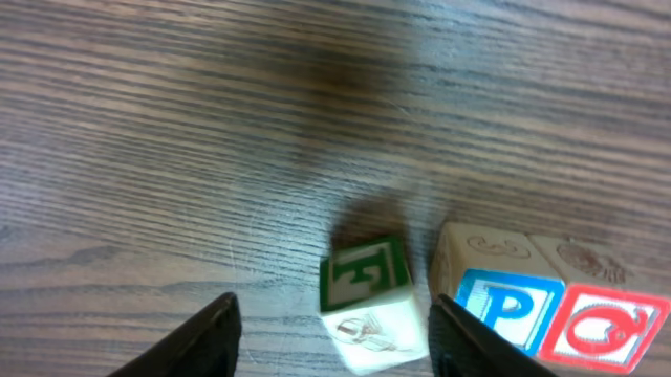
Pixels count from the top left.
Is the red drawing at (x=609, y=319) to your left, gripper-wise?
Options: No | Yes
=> No
